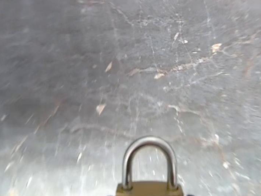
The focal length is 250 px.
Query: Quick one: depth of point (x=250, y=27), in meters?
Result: 0.173 meters.
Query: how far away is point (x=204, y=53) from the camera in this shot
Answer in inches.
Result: 6.6 inches.
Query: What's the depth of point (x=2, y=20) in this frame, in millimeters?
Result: 139 millimeters.
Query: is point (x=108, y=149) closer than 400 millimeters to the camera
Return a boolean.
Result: True
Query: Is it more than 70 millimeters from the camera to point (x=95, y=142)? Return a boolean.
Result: True
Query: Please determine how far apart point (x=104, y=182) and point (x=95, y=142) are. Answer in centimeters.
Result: 2.5 centimeters.
